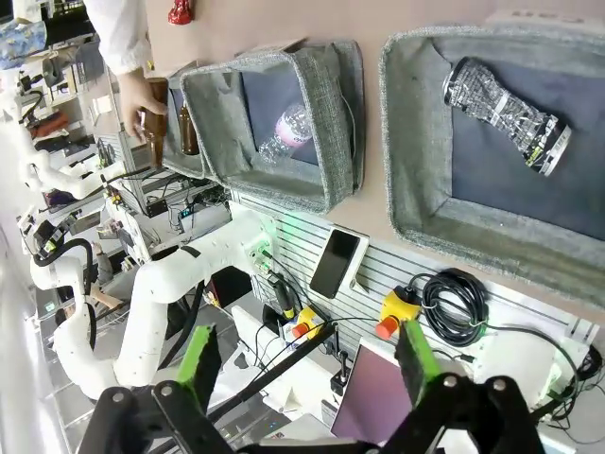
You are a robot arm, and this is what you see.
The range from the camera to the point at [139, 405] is 87mm.
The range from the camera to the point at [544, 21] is 192mm.
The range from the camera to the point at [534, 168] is 253mm.
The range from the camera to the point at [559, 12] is 201mm.
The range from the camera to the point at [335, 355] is 971mm.
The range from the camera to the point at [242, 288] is 2516mm.
